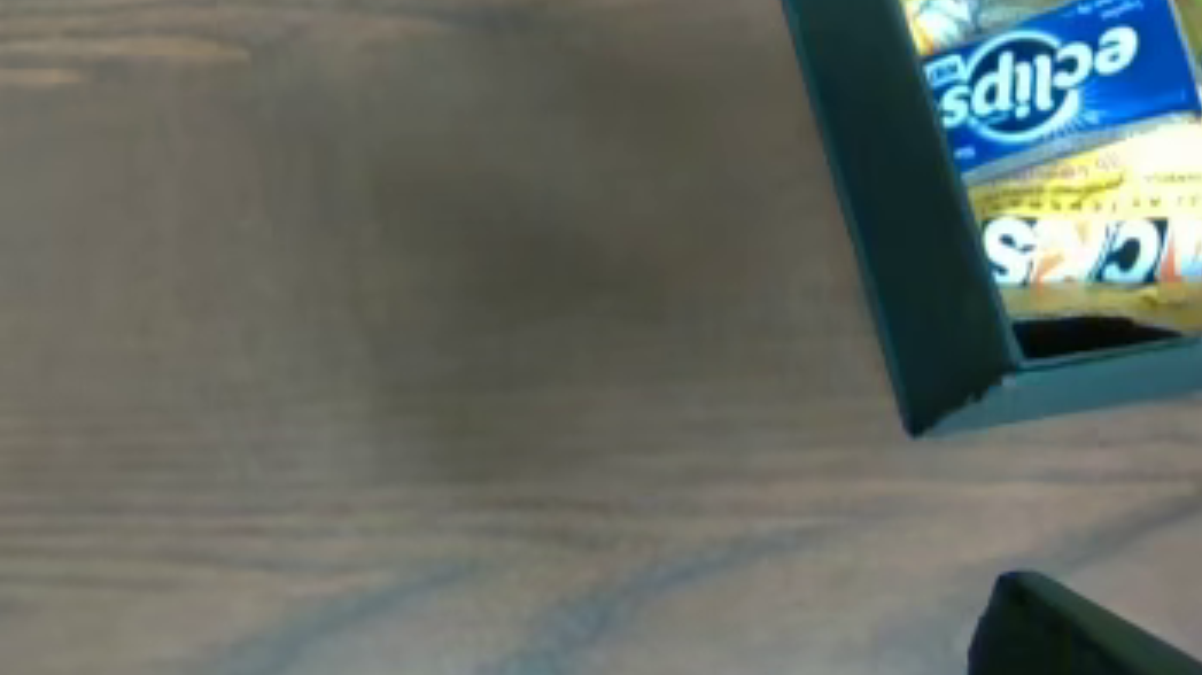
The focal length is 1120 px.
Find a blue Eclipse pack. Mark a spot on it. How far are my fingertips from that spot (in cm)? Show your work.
Where the fingertips would meet: pixel (436, 633), depth ≈ 9.5 cm
Blue Eclipse pack: pixel (1062, 84), depth ≈ 31.3 cm
Ahead = object depth − fingertip depth = 31.3 − 9.5 = 21.8 cm
Right of the fingertips ≈ 17.4 cm
Down from the fingertips ≈ -7.7 cm
Distance = √(ahead² + right² + down²) = √(21.8² + 17.4² + (-7.7)²) = 28.9 cm
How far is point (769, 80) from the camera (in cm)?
37.3
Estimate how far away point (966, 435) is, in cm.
32.7
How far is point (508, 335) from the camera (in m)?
0.355
